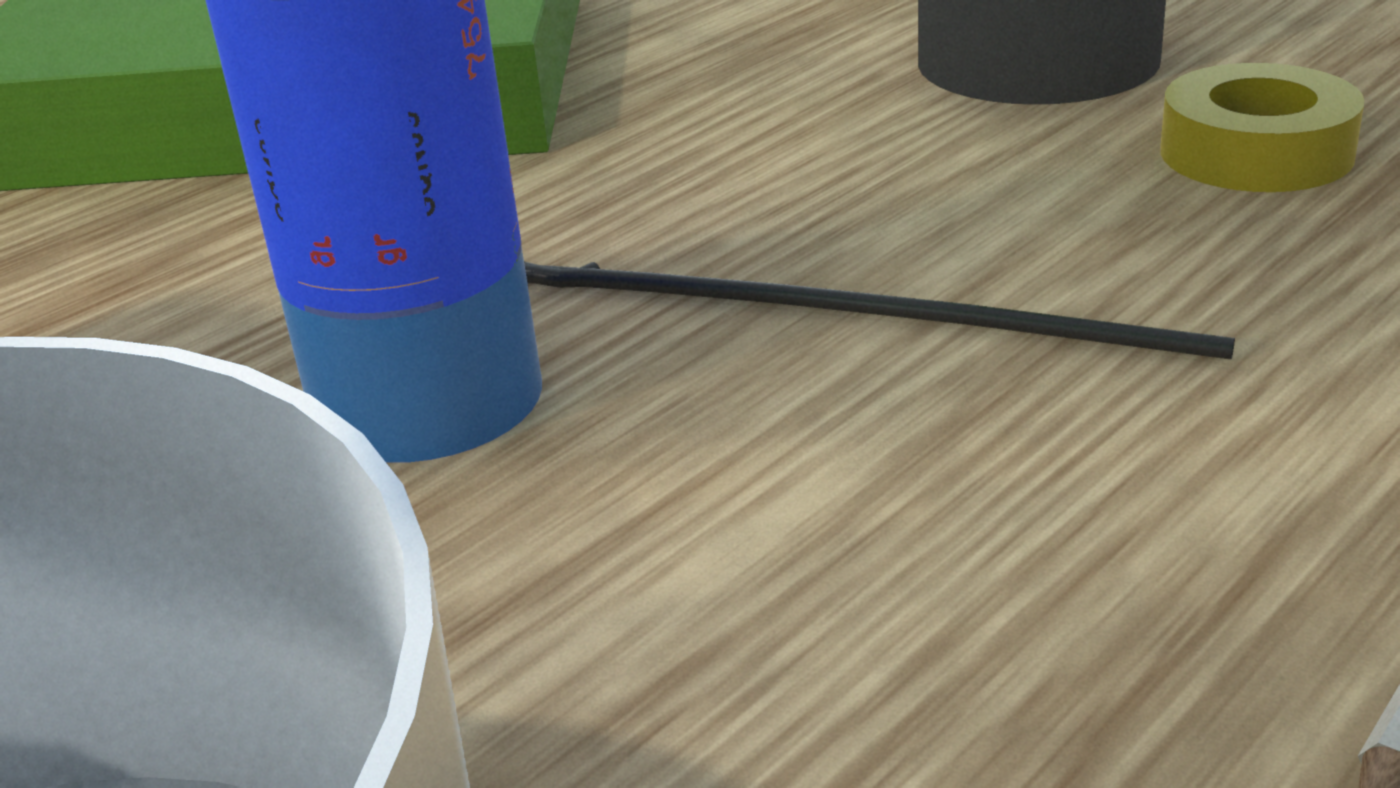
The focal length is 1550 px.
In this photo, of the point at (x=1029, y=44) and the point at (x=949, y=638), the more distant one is the point at (x=1029, y=44).
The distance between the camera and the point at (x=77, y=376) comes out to 242 mm.
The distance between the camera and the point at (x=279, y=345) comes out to 433 mm.
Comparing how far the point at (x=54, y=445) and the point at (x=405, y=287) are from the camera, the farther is the point at (x=405, y=287).
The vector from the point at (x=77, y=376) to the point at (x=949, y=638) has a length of 169 mm.
